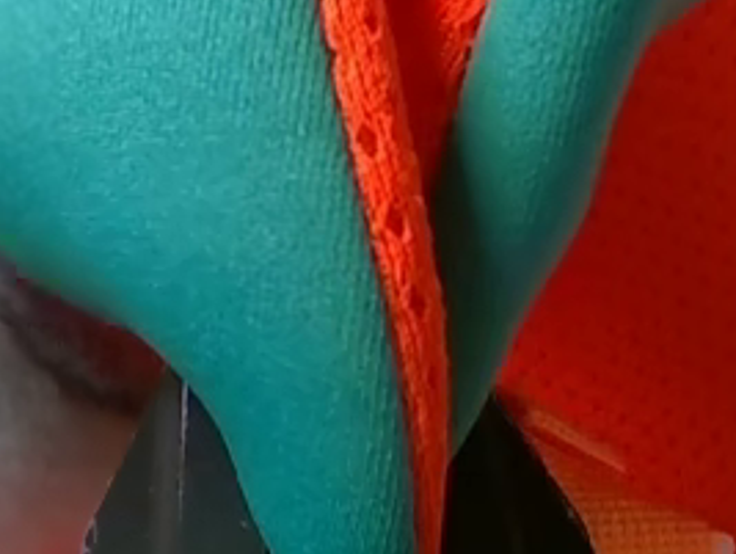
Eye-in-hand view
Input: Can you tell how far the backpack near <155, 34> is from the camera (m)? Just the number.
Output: 0.068
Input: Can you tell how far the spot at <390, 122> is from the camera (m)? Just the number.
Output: 0.069
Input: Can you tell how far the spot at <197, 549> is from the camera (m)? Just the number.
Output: 0.080
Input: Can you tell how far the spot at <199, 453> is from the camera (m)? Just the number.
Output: 0.088
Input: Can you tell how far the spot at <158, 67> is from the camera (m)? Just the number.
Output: 0.069
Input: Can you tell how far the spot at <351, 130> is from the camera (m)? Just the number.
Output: 0.068
